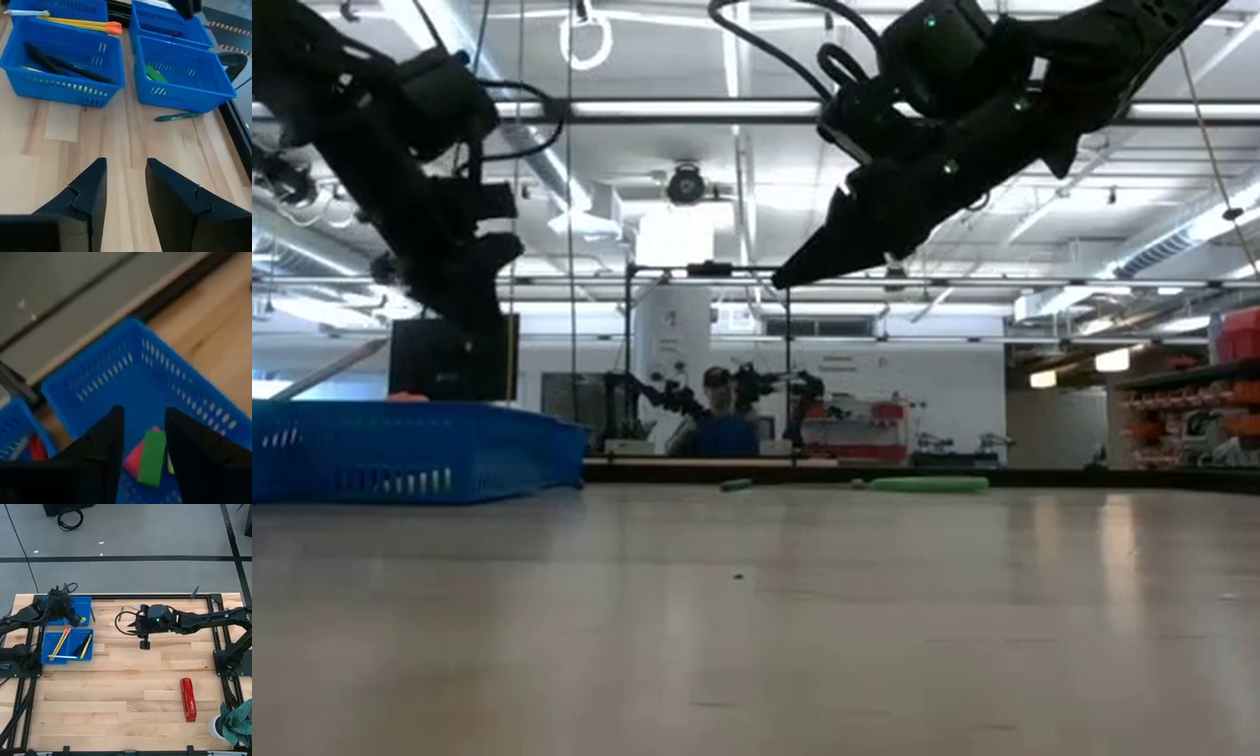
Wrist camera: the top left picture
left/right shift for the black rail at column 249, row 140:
8.4 inches to the right
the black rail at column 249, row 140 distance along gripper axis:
9.0 inches
